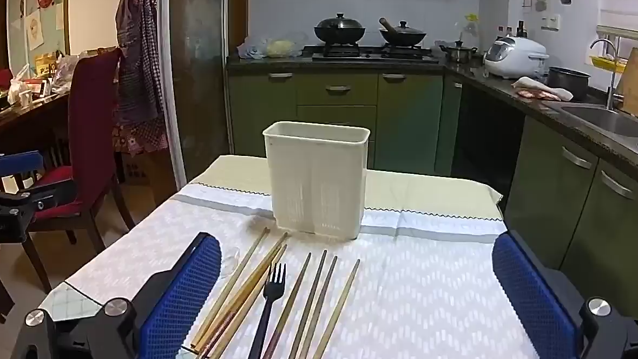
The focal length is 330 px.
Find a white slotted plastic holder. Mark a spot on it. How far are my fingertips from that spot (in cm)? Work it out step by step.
Where the fingertips would meet: at (354, 237), depth ≈ 12.9 cm
White slotted plastic holder: at (317, 164), depth ≈ 44.8 cm
Forward = object depth - fingertip depth = 44.8 - 12.9 = 31.9 cm
Right of the fingertips ≈ -4.8 cm
Down from the fingertips ≈ -1.0 cm
Straight-line distance = √(forward² + right² + down²) = √(31.9² + (-4.8)² + (-1.0)²) = 32.3 cm
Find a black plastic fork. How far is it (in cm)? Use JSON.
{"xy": [275, 284], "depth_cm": 39.0}
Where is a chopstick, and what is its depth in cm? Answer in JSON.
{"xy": [338, 308], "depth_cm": 35.9}
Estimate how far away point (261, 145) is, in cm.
202.2
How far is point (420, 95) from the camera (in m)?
1.952
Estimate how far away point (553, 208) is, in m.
0.904
